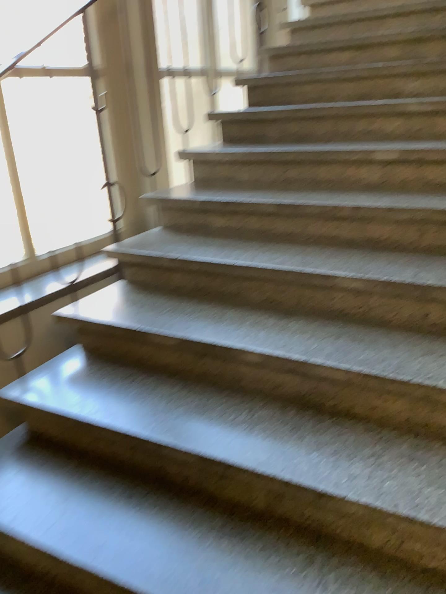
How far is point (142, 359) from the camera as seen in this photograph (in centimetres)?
175

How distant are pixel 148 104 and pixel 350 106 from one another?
1026 millimetres

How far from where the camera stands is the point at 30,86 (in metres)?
2.19

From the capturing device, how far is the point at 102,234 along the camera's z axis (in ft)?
8.76

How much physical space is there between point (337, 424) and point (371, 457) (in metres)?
0.16

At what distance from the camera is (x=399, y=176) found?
2016 millimetres

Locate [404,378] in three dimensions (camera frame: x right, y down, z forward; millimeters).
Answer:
(481, 232, 1305)

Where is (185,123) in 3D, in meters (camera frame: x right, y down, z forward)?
(-0.23, -1.07, 3.17)

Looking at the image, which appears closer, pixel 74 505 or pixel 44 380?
pixel 74 505

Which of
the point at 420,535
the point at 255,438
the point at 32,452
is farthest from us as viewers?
the point at 32,452

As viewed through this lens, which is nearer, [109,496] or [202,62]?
[109,496]

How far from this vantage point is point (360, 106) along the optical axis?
241 cm

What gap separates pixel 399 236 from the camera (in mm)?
1820

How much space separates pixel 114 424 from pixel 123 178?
121 centimetres

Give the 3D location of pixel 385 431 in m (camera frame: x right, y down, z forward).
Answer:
(0.46, 0.39, 1.38)

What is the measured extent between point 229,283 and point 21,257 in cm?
103

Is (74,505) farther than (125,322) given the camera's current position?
No

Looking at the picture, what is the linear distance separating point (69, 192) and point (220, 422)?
1454mm

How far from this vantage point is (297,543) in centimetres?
124

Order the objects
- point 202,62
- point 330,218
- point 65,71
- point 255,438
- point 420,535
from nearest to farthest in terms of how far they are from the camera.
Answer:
point 420,535, point 255,438, point 65,71, point 330,218, point 202,62

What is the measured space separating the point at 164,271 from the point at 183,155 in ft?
2.55

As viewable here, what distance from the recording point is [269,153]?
225 cm

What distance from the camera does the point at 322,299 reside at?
1.69 metres
